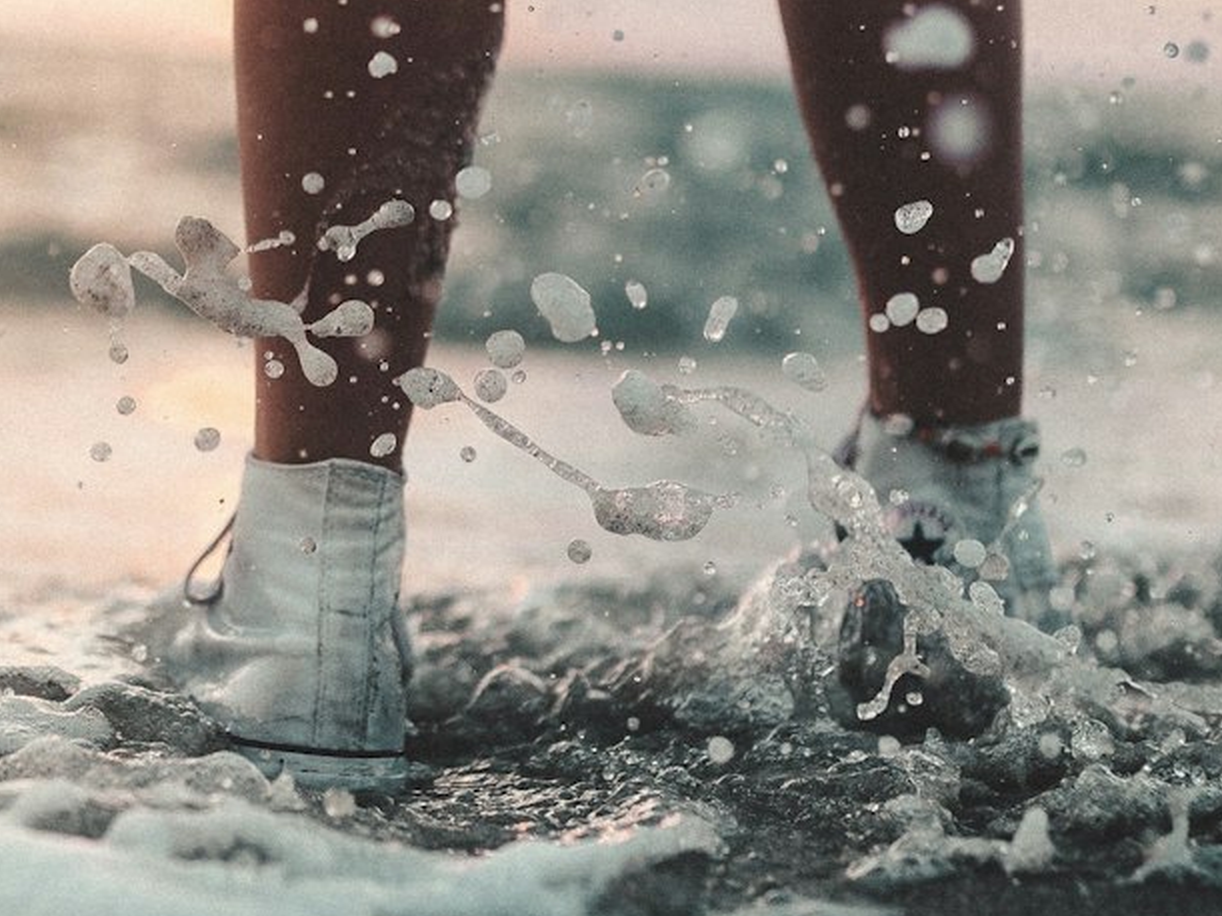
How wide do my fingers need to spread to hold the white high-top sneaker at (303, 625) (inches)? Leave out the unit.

4.1

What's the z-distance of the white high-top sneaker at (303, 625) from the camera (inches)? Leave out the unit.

41.2

